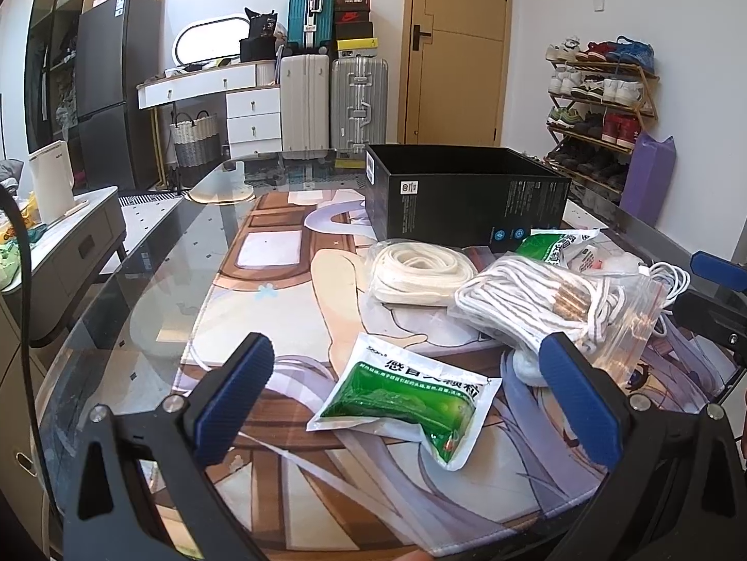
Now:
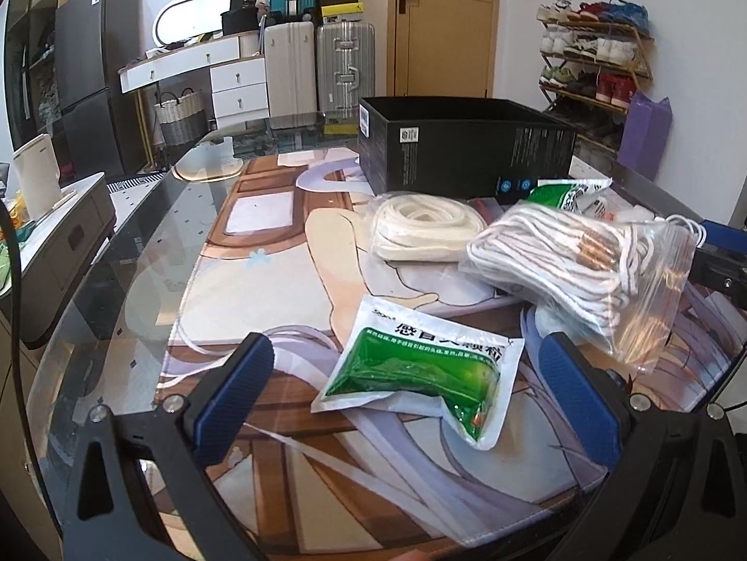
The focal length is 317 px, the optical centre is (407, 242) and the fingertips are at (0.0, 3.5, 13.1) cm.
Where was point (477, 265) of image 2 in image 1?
[464, 311]
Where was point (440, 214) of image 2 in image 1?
[434, 262]
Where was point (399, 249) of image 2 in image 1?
[394, 293]
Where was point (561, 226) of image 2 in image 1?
[540, 278]
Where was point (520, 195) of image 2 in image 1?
[512, 244]
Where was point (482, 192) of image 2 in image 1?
[476, 240]
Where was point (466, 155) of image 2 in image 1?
[462, 207]
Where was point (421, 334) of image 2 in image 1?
[407, 370]
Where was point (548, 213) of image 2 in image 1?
[530, 265]
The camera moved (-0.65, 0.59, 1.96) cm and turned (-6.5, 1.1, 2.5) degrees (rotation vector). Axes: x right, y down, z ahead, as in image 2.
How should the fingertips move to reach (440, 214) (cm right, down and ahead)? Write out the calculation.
Match in image 1: (434, 262)
Lens distortion: small
With the camera's turn undone = (434, 262) rotated by (6.5, -1.1, -2.5) degrees = (428, 225)
Parallax in x = 428 − 440 = -12 px
Pixels from centre = 428 − 407 = 21 px
Depth = (focal length × move right − pixels from centre × move ahead) ÷ parallax = (317 × (-0.65) − 21 × 1.96) ÷ (-12) = (-206.05 − 41.16) ÷ (-12) = -247.21 ÷ (-12) = 20.6 cm
Right of the camera = (x − centre x) × depth ÷ focal length = (440 − 407) × 20.6 ÷ 317 = 2.1 cm
Down from the camera = (y − centre y) × depth ÷ focal length = (214 − 242) × 20.6 ÷ 317 = -1.8 cm
From the fingertips = (right, down, depth) − fingertips = (2.1, -1.8, 20.6) − (0.0, 3.5, 13.1) = (2.1, -5.3, 7.5) cm
Would the fingertips close on that exact spot? no
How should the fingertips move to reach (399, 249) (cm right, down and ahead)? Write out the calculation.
Match in image 1: (394, 293)
Lens distortion: small
With the camera's turn undone = (394, 293) rotated by (6.5, -1.1, -2.5) degrees = (390, 257)
Parallax in x = 390 − 399 = -9 px, too small to triangulate
Depth by eye ≈ 17.8 cm
Right of the camera = (x − centre x) × depth ÷ focal length = (399 − 407) × 17.8 ÷ 317 = -0.4 cm
Down from the camera = (y − centre y) × depth ÷ focal length = (249 − 242) × 17.8 ÷ 317 = 0.4 cm
From the fingertips = (right, down, depth) − fingertips = (-0.4, 0.4, 17.8) − (0.0, 3.5, 13.1) = (-0.4, -3.1, 4.7) cm
Would the fingertips close on that exact spot? no
